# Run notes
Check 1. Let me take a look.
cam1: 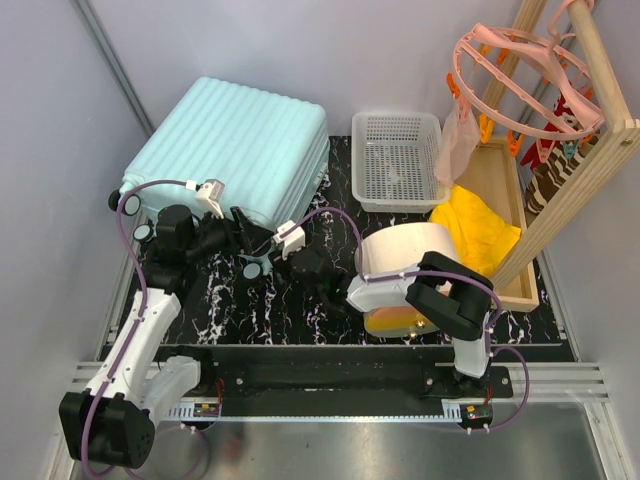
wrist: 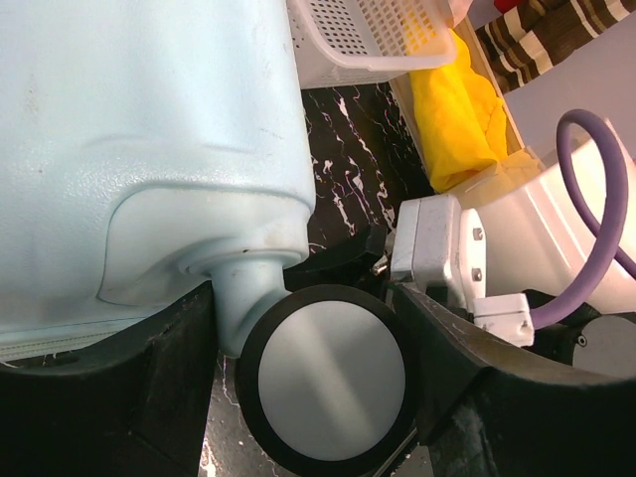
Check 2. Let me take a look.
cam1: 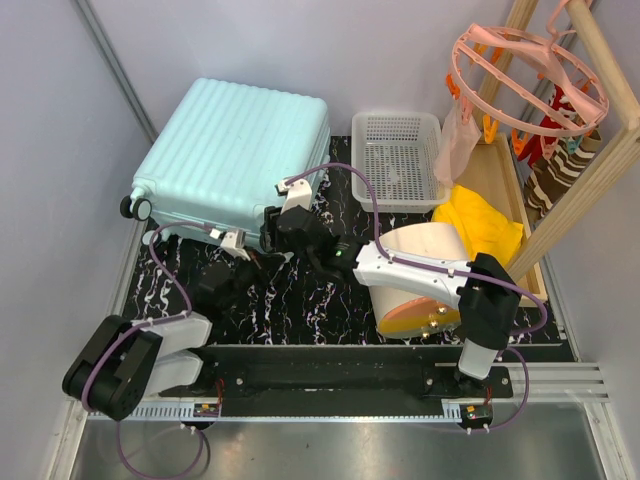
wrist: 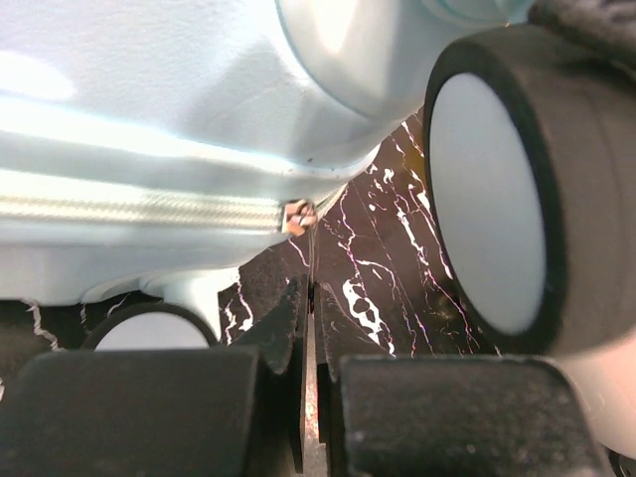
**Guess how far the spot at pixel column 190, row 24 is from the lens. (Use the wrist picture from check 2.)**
6.9 centimeters

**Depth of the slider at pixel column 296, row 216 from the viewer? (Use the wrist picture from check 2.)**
11.8 centimeters

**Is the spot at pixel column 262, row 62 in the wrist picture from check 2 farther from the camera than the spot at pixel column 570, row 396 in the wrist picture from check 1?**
yes

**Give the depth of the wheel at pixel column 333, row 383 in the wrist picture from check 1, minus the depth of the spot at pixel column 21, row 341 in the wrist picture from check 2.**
-5.8 centimeters

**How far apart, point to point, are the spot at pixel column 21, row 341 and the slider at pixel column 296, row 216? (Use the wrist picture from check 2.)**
14.4 centimeters

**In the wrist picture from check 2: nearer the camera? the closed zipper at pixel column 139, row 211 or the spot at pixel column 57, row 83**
the spot at pixel column 57, row 83

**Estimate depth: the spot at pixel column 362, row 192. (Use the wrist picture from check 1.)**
49.5 centimeters

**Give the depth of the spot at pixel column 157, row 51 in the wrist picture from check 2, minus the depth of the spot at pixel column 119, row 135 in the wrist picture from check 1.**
-3.2 centimeters

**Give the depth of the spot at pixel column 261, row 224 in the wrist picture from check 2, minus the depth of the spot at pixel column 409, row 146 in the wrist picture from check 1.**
-46.8 centimeters

